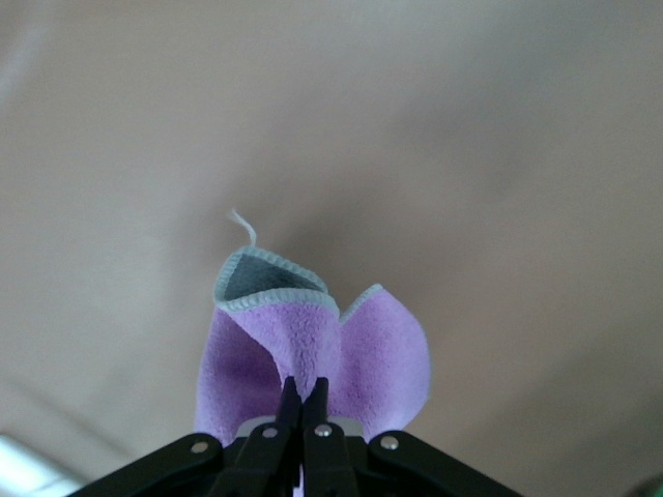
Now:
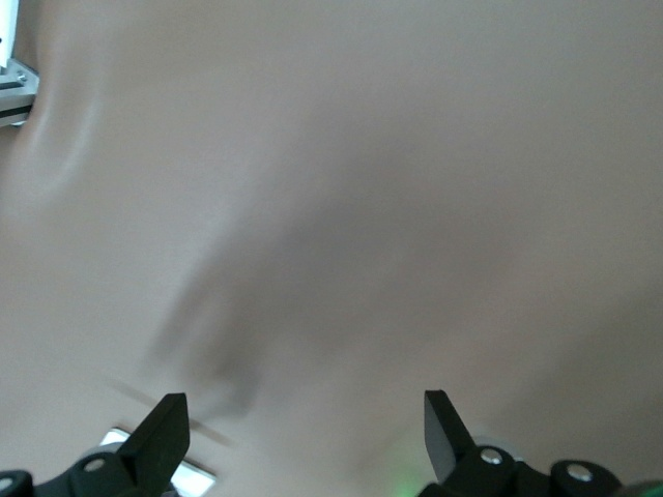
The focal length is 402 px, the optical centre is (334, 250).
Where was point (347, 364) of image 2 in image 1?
hidden
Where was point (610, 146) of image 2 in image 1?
[582, 156]
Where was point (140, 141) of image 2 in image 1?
[86, 78]
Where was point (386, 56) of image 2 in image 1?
[373, 27]
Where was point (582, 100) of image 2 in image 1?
[560, 105]
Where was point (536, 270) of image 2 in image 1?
[499, 280]
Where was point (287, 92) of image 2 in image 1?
[262, 51]
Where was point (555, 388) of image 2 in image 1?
[507, 411]
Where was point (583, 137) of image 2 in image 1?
[557, 143]
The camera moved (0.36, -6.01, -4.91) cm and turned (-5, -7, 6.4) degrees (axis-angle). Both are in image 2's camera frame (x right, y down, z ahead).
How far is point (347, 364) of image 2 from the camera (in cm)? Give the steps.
Same point in image 1: hidden, so can't triangulate
Depth: about 59.8 cm
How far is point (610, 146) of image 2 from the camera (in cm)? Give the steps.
Same point in image 1: (582, 156)
Lens distortion: small
Without the rotation = (582, 156) rotated by (5, 7, -6.4) degrees = (648, 74)
Shift in y = 74 - 146 = -72 px
Pixels from centre = 74 - 250 = -176 px
Depth = (focal length * move down - pixels from centre * move ahead) / shift = (402 * (-6.01) - (-176) * (-4.91)) / (-72) = (-2416.02 - 864.16) / (-72) = -3280.18 / (-72) = 45.6 cm
